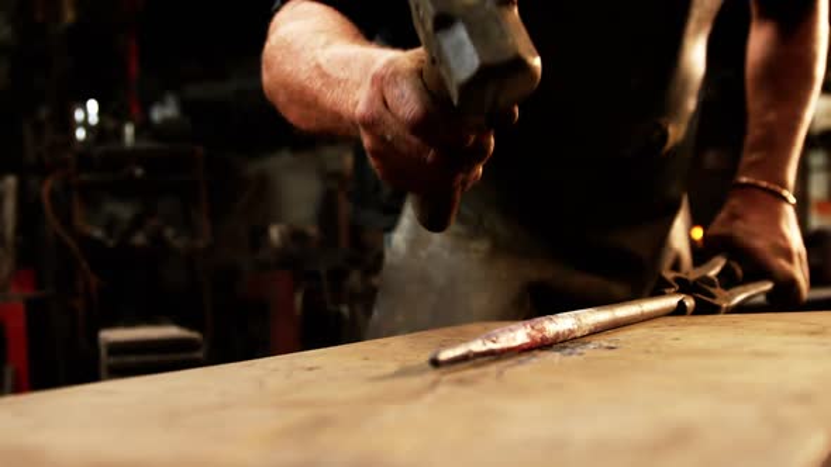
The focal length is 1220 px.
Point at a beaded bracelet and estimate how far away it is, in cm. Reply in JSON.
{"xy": [766, 187], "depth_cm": 136.4}
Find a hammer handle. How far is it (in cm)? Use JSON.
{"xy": [444, 199], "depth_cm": 91.2}
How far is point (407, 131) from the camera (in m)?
0.863
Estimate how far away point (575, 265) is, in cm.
129.2
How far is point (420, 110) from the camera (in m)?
0.842
